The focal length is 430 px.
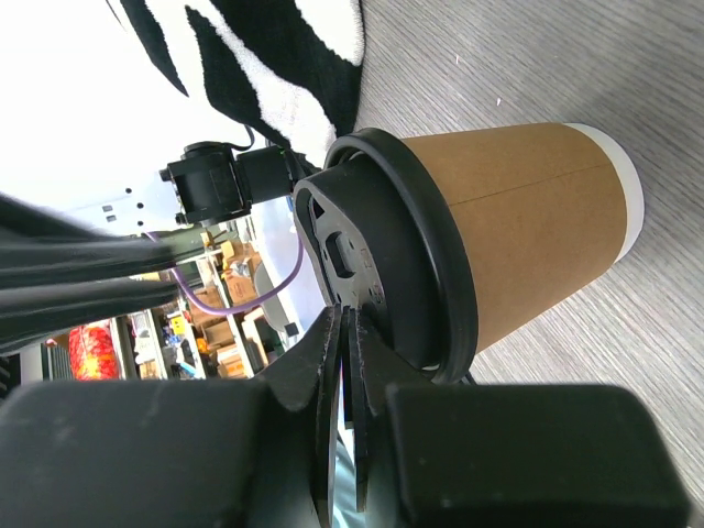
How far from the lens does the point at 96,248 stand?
0.395 feet

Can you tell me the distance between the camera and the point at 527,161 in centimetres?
13.0

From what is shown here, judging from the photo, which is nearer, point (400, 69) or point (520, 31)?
point (520, 31)

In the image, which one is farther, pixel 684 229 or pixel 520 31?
pixel 520 31

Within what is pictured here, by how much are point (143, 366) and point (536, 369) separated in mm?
4129

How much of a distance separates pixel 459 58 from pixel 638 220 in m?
0.116

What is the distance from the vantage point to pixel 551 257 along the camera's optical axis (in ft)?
0.413

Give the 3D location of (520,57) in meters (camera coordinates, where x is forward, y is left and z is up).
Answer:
(0.176, -0.069, 0.085)

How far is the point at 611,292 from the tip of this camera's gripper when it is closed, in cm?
10.9

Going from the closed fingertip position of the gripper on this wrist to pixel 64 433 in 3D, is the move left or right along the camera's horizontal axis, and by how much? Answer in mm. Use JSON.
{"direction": "left", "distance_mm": 19}

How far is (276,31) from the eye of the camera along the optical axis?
0.288 m

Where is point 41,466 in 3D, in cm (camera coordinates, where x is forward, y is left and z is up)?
(3.0, 2.2, -1.5)

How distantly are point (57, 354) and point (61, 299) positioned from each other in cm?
457.7

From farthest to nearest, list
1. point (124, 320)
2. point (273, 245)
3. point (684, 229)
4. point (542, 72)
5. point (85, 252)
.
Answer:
point (124, 320) > point (273, 245) > point (542, 72) > point (684, 229) > point (85, 252)

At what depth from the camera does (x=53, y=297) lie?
0.114 metres

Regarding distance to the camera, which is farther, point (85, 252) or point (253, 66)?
point (253, 66)

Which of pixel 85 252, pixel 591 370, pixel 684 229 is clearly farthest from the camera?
pixel 591 370

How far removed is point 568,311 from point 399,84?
16.6cm

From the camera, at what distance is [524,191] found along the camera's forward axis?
0.124 meters

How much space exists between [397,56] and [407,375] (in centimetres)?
22.8

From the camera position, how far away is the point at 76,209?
1.346 ft

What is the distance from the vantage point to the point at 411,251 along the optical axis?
111mm

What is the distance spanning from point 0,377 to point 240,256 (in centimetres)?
220.5

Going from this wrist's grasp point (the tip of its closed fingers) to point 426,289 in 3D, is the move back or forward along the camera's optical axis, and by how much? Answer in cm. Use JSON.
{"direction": "back", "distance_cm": 3.7}

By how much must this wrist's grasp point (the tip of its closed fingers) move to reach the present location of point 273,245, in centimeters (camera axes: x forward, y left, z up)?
(74.3, 16.3, 5.5)

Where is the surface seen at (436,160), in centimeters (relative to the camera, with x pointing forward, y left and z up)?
(11.8, -2.3, 2.8)

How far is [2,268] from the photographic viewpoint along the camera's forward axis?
0.108 meters
